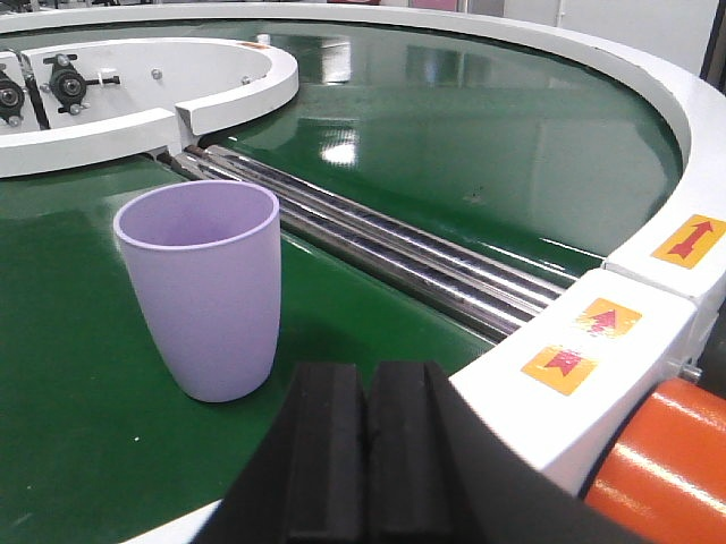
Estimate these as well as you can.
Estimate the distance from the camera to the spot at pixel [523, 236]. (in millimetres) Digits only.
453
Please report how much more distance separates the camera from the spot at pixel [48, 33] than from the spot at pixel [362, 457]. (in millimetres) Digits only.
1296
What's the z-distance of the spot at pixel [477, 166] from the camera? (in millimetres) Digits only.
581
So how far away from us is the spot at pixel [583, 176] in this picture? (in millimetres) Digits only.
550
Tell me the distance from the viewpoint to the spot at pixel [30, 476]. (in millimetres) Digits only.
264
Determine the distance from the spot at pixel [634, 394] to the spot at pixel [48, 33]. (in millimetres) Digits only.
1550
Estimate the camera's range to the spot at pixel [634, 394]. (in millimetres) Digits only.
258
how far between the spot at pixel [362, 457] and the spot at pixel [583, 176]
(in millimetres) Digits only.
524
